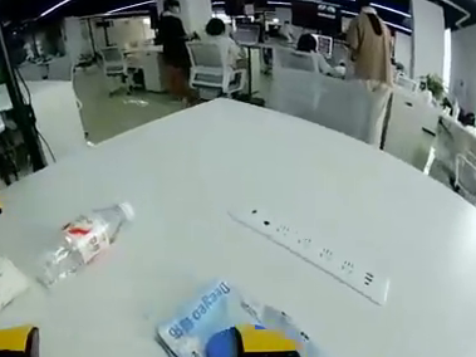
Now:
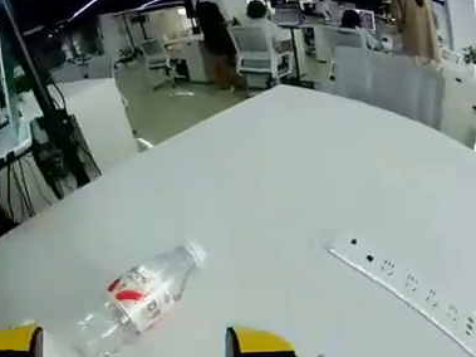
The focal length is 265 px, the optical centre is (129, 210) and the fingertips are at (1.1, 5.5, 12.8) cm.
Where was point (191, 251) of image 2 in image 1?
[123, 208]
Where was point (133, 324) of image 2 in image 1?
[80, 254]
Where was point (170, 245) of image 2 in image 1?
[109, 204]
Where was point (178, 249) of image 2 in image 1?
[114, 207]
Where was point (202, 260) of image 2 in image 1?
[132, 215]
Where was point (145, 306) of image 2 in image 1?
[88, 240]
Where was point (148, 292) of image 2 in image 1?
[91, 231]
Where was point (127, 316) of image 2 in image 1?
[75, 246]
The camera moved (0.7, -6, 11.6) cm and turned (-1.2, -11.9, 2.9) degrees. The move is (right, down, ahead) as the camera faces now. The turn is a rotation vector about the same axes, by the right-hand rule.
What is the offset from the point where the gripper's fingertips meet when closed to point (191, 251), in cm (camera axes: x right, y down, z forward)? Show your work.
Same point in image 1: (123, 208)
Lens distortion: small
Corrected for the turn = (123, 208) rotated by (1.2, 11.9, -2.9) degrees = (178, 201)
Shift in y = 201 − 251 = -50 px
Pixels from centre = 201 − 210 = -9 px
Depth = (focal length × move down − pixels from centre × move ahead) / shift = (265 × (-6) − (-9) × 11.6) / (-50) = (-1590 − (-104.4)) / (-50) = -1485.6 / (-50) = 29.7 cm
Right of the camera ≈ 7.3 cm
Down from the camera ≈ 4.7 cm
Offset = (right, down, depth) − fingertips = (7.3, 4.7, 29.7) − (1.1, 5.5, 12.8) = (6.2, -0.8, 16.9) cm
Would the fingertips close on that exact spot? no
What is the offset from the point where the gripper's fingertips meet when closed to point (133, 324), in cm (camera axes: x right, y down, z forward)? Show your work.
Same point in image 1: (80, 254)
Lens distortion: too large to triangulate
Estimated depth ≈ 24.6 cm
Right of the camera ≈ 0.5 cm
Down from the camera ≈ 11.4 cm
Offset = (right, down, depth) − fingertips = (0.5, 11.4, 24.6) − (1.1, 5.5, 12.8) = (-0.6, 5.9, 11.8) cm
Would the fingertips close on that exact spot? no
